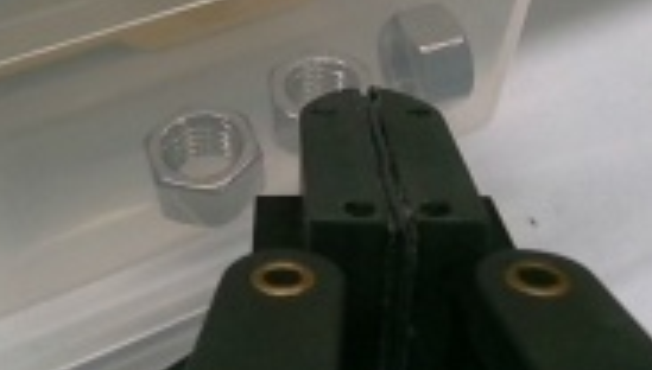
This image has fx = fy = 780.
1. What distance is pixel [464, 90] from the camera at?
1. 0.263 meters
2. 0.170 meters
2. 0.170 meters
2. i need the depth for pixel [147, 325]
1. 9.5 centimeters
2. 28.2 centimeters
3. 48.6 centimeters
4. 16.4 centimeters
4. 16.4 centimeters
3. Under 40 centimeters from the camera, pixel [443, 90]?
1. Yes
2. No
1. Yes
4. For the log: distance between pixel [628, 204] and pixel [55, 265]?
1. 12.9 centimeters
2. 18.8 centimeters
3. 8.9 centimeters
1. 12.9 centimeters
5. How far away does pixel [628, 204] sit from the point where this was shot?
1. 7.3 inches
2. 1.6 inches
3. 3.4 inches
1. 7.3 inches
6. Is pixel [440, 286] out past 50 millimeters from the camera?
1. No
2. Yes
2. Yes
